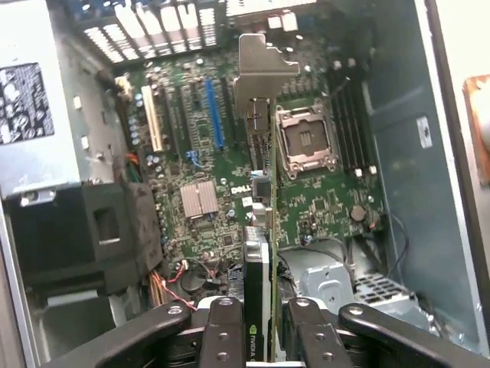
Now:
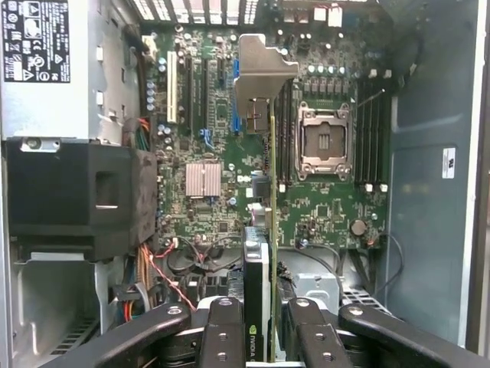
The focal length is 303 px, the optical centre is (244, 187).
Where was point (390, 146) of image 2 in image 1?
[370, 129]
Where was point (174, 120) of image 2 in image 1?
[160, 149]
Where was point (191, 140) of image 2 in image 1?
[180, 164]
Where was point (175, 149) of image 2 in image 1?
[167, 176]
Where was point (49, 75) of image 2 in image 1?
[34, 131]
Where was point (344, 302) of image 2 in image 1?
[359, 289]
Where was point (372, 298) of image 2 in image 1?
[387, 279]
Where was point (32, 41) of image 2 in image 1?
[14, 104]
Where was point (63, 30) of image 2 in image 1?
[40, 88]
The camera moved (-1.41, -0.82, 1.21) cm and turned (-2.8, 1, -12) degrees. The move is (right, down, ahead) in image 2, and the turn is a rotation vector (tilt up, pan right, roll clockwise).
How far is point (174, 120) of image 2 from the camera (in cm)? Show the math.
Match in image 1: (160, 149)
Lens distortion: small
Without the rotation = (160, 149) rotated by (2.8, -1, 12) degrees = (165, 116)
Shift in x = 165 - 174 = -9 px, too small to triangulate
Depth ~ 37.1 cm
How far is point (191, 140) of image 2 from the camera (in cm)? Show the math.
Match in image 1: (180, 164)
Lens distortion: small
Without the rotation = (180, 164) rotated by (2.8, -1, 12) degrees = (182, 136)
Shift in x = 182 - 191 = -9 px, too small to triangulate
Depth ~ 38.6 cm
